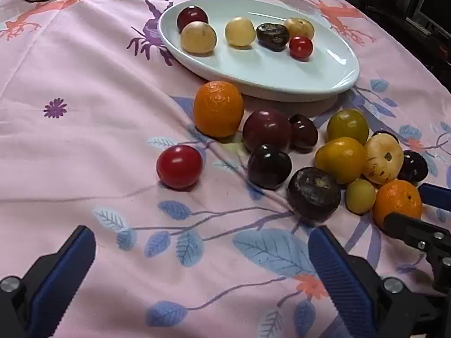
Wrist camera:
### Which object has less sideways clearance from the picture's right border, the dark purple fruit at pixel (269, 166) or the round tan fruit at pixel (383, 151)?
The round tan fruit.

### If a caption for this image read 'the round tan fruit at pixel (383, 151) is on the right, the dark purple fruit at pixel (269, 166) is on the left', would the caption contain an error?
No.

